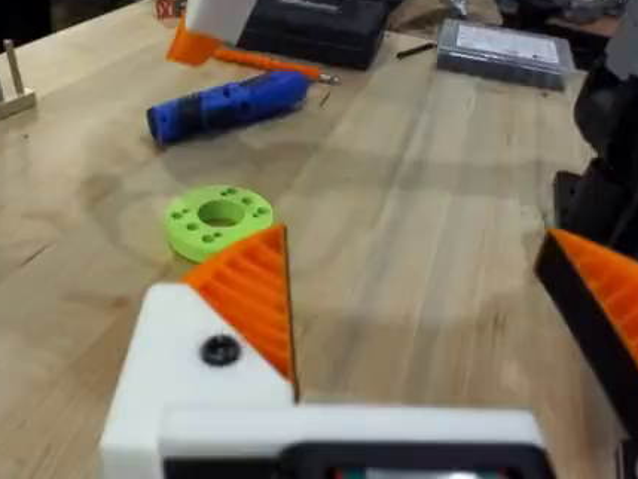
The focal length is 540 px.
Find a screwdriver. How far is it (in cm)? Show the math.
Pixel: (228, 104)
Edges: (225, 83), (237, 127)
Size in pixels = √((237 − 225)² + (127 − 83)²) = 46 px
True size ≈ 4.9 cm
Distance = focal length × true size ÷ size in pixels = 540 × 4.9 ÷ 46 = 57.5 cm
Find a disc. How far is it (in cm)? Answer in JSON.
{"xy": [216, 222], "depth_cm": 45.6}
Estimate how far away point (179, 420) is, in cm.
10.0
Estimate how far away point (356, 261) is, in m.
0.44
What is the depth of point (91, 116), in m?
0.60
